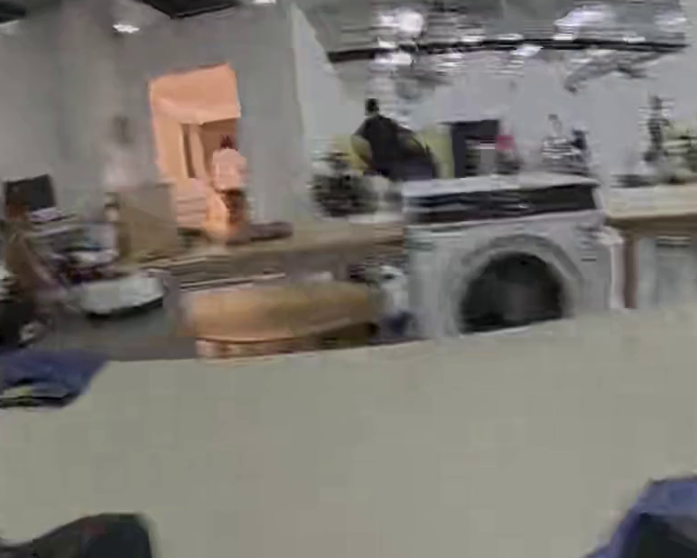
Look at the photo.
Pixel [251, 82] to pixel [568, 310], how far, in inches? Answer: about 215.1in
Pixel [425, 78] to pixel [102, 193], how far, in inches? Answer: about 196.4in
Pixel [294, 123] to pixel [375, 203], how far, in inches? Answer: about 147.7in
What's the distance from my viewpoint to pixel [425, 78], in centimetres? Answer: about 752.6cm
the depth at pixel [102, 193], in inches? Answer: about 218.6in
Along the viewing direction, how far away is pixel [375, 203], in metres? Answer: about 2.790m
